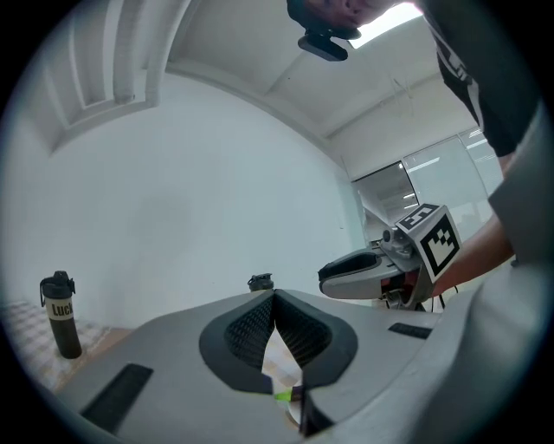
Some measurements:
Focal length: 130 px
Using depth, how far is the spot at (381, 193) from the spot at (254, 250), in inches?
roughly 180.2 in

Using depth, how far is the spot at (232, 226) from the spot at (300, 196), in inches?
roughly 25.7 in

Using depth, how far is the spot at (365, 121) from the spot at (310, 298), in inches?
roughly 133.7 in

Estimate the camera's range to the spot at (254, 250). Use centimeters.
Maybe 68.1 cm.

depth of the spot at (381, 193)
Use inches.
138.3 in, roughly.

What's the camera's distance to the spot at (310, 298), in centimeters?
Roughly 8.5 cm.

